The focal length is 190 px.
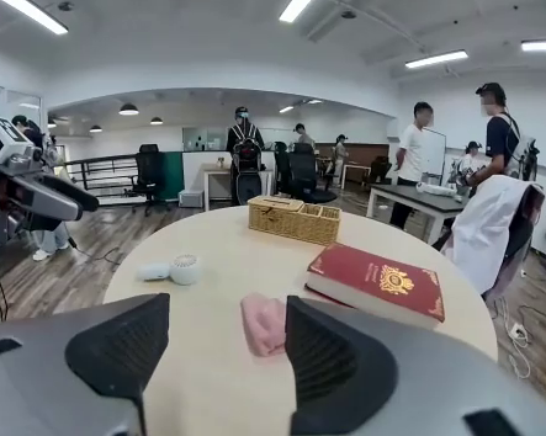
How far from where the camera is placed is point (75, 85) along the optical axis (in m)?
1.730

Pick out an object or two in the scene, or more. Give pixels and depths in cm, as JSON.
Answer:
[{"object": "small white hand-held fan", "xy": [174, 269], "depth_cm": 35.7}, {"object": "folded pink cloth", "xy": [263, 323], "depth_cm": 28.0}]

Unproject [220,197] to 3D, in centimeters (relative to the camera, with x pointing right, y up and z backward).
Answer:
(-101.8, 39.4, -347.9)

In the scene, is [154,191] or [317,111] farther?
[317,111]

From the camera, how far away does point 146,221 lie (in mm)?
2396

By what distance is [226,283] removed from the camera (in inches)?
15.39

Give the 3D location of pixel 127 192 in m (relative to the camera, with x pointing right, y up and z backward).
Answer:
(-2.787, 0.474, -2.875)

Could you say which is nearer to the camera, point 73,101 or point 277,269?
point 277,269

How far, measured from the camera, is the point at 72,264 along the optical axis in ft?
3.924

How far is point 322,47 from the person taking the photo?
3.176 m

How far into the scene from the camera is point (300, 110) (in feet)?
16.971

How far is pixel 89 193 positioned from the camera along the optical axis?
201 mm

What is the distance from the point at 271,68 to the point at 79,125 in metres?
4.750

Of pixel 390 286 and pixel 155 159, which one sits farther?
pixel 155 159

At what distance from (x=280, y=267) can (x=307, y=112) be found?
19.488 ft

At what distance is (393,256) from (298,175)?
2.349 m

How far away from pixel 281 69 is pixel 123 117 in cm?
384.8

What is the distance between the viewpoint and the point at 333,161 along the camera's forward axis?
550.1 cm
